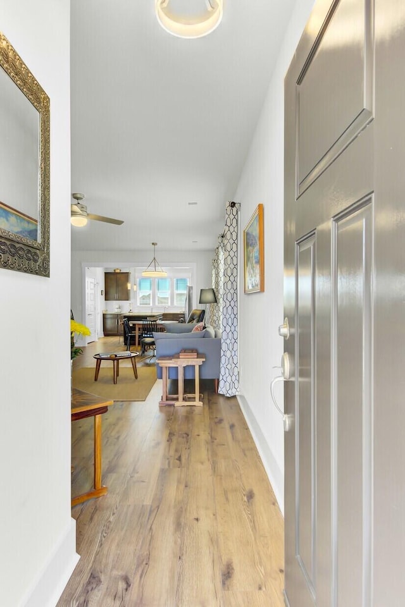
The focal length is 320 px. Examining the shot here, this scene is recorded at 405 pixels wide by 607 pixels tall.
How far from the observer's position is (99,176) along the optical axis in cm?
379

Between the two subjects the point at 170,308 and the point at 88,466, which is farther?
the point at 170,308

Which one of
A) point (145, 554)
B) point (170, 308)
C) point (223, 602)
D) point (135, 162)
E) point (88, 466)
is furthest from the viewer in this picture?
point (170, 308)

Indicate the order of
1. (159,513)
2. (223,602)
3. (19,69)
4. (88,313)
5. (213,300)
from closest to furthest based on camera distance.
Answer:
(19,69)
(223,602)
(159,513)
(213,300)
(88,313)

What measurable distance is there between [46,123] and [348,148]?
1.14 m

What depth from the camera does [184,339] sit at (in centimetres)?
413

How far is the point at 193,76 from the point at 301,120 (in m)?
1.50

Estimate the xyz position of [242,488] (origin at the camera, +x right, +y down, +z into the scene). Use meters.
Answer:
(0.25, 1.18, 2.04)

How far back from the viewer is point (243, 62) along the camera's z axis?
6.33ft

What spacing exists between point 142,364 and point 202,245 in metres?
3.39

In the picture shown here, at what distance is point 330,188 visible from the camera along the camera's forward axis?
71 cm

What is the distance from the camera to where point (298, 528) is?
0.95 m

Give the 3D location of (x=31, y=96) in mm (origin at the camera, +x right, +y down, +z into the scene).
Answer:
(-589, -713, 1099)

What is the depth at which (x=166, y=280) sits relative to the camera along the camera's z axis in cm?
1126

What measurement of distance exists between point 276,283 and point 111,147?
7.15 ft

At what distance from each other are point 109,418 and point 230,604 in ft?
7.63

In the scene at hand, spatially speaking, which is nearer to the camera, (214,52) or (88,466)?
(214,52)

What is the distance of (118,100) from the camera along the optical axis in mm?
2307

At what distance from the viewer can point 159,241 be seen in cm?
764

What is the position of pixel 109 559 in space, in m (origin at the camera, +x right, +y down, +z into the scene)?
(-0.43, 1.18, 1.47)

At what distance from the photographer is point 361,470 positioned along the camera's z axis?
0.57 m

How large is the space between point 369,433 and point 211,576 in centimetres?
130
